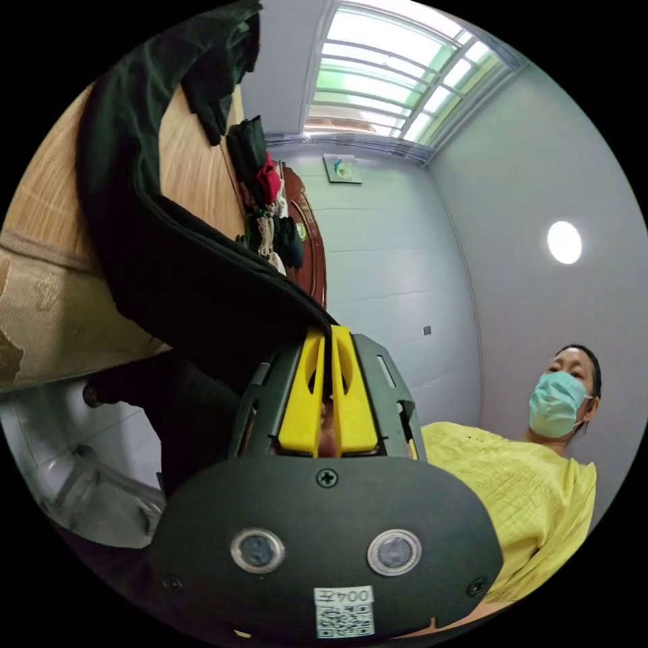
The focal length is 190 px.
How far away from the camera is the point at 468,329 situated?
281.0 cm

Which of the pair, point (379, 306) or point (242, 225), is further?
point (379, 306)

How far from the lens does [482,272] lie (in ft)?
8.266

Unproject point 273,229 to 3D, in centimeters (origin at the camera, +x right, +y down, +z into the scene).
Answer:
(-40.5, -77.8, 130.9)

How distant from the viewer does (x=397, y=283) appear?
2.473 m

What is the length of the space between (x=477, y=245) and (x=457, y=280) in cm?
73.9

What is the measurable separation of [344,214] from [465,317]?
261.5cm

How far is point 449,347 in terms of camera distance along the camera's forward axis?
8.858ft

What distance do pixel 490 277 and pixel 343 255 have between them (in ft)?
8.242

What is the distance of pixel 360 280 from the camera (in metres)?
2.359

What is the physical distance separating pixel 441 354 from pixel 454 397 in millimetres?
890

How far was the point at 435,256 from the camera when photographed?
8.661 ft

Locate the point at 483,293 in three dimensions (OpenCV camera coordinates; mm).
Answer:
(2767, -648, 2614)

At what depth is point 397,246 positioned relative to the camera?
2.483 metres

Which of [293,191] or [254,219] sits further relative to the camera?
[293,191]

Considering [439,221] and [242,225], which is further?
[439,221]

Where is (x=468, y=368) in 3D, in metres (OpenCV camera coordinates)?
(2.584, 0.700, 2.823)

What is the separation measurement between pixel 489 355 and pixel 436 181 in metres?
3.478

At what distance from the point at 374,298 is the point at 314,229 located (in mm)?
1156

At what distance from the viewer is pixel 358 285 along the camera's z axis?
7.731ft

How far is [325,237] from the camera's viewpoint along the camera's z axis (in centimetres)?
226.8
